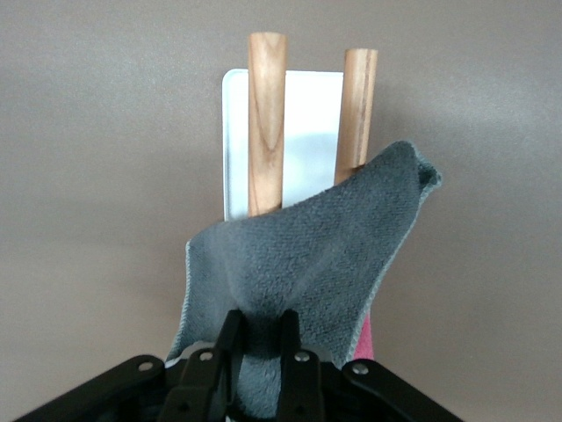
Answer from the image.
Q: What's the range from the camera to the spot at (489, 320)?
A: 31.4 cm
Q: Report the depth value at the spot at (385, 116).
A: 26.1 cm
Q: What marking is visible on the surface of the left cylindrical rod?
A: Wood grain
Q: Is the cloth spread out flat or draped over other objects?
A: Draped over other objects
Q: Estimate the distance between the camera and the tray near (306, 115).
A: 25.6 cm
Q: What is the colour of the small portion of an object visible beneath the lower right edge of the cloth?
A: Pink
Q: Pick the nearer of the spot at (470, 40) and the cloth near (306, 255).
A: the cloth near (306, 255)
